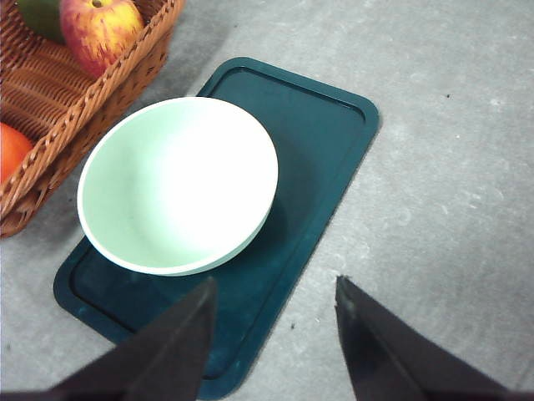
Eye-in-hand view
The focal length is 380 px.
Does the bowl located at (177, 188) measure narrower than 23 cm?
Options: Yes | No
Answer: Yes
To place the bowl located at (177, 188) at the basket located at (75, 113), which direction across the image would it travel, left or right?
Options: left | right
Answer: left
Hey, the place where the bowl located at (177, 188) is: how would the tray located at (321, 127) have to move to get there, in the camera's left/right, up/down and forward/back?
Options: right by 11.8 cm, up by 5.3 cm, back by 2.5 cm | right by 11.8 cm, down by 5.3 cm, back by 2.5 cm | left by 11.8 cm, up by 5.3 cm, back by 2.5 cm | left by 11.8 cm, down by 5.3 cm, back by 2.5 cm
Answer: left by 11.8 cm, down by 5.3 cm, back by 2.5 cm
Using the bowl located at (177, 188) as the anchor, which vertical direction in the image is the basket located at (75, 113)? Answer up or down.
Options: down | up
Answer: up
